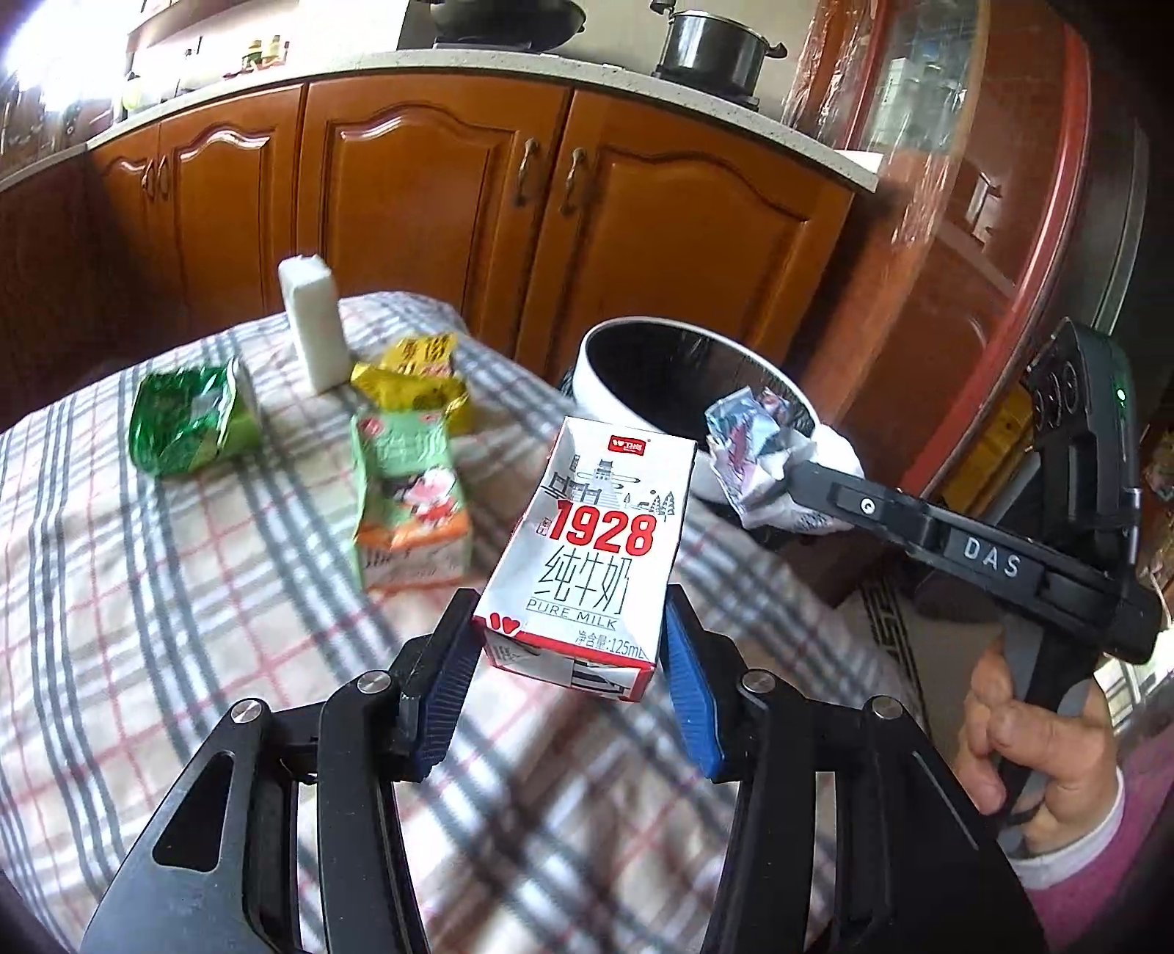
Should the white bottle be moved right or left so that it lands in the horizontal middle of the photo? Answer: right
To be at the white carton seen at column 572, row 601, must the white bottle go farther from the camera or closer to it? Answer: closer
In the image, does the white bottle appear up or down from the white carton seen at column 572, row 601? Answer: up
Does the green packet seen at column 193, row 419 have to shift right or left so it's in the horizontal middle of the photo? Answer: right
